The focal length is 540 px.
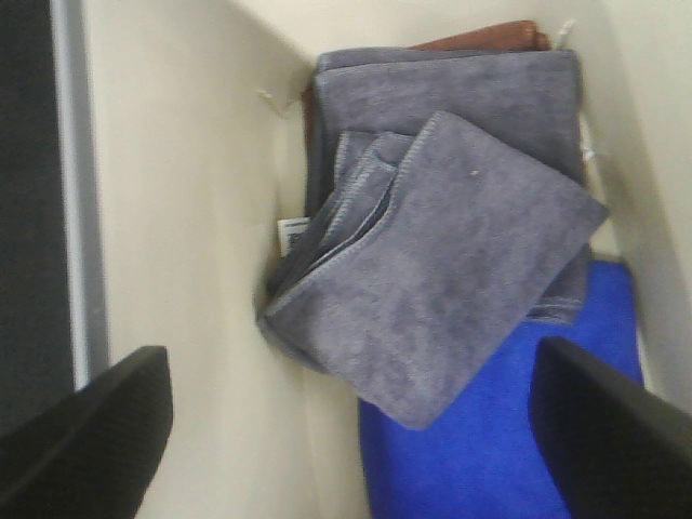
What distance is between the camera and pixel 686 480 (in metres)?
0.071

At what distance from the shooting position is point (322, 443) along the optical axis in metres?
0.355

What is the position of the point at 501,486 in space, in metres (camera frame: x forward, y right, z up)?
(0.317, 0.090, -0.143)

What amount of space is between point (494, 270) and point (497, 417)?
9.6cm

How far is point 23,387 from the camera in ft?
1.319

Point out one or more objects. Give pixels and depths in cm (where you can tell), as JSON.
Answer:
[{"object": "folded grey towel", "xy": [454, 271]}, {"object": "blue towel", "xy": [508, 443], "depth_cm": 32.1}]

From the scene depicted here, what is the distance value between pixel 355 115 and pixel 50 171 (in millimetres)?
253

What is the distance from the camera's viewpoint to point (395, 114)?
334 mm

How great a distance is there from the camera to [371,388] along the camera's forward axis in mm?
290

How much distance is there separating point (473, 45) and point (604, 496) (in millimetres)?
306

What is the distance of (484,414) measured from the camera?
32.6cm

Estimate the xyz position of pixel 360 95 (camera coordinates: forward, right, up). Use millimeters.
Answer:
(338, 9, 91)

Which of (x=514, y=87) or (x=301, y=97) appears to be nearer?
(x=514, y=87)

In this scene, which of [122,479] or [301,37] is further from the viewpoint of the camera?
[301,37]

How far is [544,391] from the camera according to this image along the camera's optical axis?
0.370ft

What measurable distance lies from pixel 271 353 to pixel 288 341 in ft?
0.072

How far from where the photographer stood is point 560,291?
1.025 feet

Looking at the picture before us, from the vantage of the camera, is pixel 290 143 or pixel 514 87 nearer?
pixel 514 87
